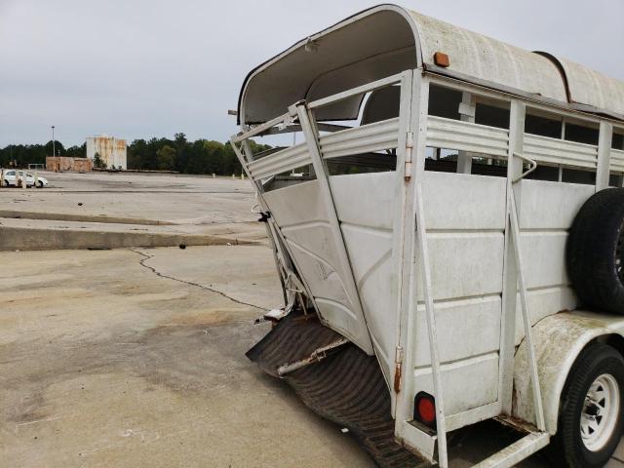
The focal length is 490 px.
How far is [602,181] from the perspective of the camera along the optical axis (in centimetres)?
341

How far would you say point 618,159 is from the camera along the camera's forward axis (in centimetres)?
351

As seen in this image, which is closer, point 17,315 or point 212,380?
point 212,380

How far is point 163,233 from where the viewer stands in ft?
40.3

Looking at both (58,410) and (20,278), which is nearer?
(58,410)

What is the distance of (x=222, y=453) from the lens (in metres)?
3.14

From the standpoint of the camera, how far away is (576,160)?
126 inches

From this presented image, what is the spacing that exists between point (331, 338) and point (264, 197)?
49.5 inches

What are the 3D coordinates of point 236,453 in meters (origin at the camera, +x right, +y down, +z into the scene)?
(-0.49, 1.41, 3.14)

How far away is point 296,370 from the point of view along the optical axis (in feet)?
13.0

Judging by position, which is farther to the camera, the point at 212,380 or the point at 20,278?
the point at 20,278

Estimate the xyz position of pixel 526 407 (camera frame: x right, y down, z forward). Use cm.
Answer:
(125, 101, 285)

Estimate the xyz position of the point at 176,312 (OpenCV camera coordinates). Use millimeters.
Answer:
(-1760, 1023, 6363)

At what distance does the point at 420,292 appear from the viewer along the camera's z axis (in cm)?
253

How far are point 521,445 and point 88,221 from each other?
44.8 ft

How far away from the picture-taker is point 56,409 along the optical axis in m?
3.67

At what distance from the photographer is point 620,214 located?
2949mm

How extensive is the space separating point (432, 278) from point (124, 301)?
5.39 m

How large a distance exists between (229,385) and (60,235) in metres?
8.61

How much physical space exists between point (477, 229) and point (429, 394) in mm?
920

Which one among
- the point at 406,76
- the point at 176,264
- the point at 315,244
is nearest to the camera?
the point at 406,76

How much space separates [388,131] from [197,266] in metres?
7.57

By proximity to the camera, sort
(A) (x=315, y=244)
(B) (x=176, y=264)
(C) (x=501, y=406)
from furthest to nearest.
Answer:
(B) (x=176, y=264), (A) (x=315, y=244), (C) (x=501, y=406)
